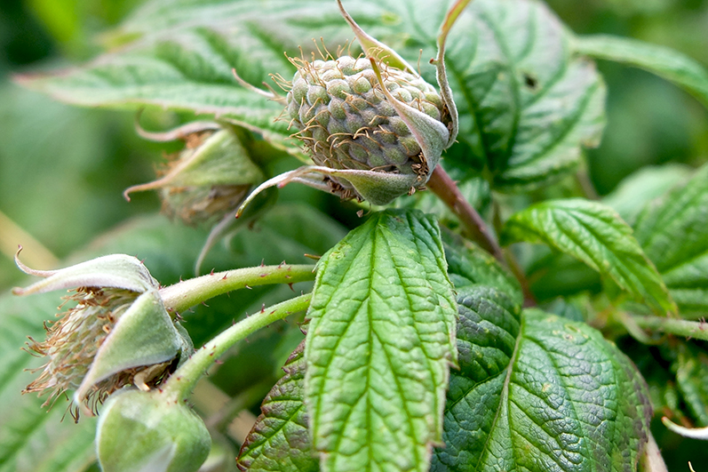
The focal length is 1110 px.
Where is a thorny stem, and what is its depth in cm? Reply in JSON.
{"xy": [230, 284], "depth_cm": 8.8}
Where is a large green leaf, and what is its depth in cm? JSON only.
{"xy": [393, 7], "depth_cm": 11.1}
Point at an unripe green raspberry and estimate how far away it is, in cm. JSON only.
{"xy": [371, 116], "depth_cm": 8.2}
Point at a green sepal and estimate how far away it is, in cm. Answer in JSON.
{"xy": [136, 342], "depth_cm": 8.1}
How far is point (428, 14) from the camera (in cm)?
11.0
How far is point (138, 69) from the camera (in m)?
0.109
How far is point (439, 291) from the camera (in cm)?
8.4
